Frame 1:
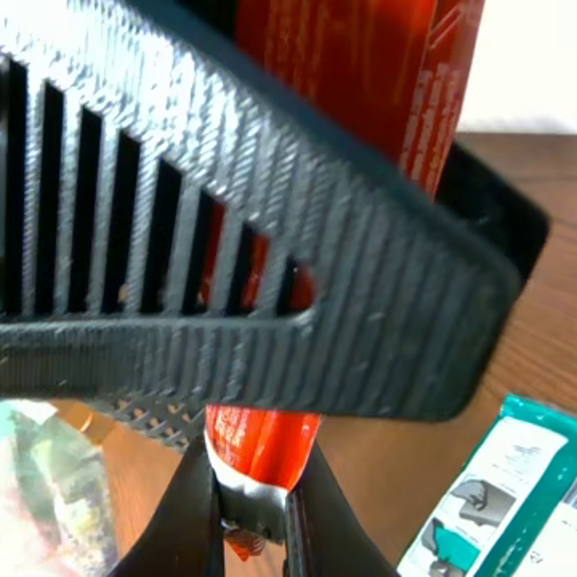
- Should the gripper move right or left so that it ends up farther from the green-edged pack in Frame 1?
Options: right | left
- left
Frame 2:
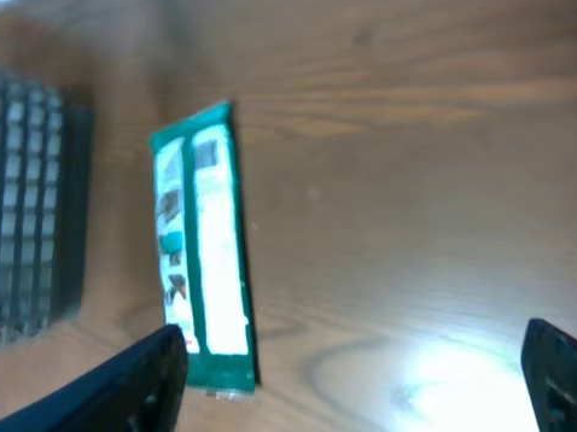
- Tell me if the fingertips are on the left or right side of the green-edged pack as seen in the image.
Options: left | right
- right
